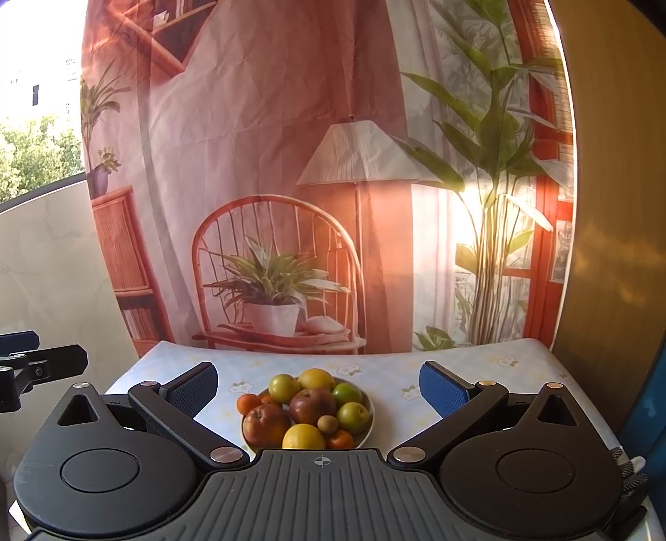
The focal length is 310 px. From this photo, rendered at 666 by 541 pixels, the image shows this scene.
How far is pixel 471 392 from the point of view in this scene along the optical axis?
0.09 metres

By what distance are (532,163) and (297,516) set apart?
690 millimetres

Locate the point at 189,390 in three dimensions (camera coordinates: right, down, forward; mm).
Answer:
(-48, 37, 105)

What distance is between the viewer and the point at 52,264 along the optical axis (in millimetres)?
771

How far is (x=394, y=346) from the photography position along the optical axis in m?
0.72

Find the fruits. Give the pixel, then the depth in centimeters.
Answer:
(308, 410), 39.9 centimeters

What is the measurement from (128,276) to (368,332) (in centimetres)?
66.5

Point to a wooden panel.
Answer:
(604,250)

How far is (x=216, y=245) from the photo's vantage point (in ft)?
2.23

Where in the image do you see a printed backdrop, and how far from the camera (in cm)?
[271, 167], 58.7 cm

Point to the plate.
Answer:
(369,420)

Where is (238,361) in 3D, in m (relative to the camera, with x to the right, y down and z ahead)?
(-0.166, 0.149, 0.621)

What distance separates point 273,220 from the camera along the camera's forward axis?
632 mm

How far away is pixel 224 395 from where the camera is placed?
20.38 inches

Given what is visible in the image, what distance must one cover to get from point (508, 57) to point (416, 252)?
1.573ft

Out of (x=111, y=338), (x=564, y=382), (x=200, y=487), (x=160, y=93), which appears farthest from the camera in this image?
(x=111, y=338)

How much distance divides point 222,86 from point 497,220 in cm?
63.4

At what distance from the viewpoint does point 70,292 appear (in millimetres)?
834

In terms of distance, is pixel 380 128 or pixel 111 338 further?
pixel 111 338

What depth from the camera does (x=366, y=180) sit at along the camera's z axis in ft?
1.87

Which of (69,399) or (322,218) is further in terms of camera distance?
(322,218)
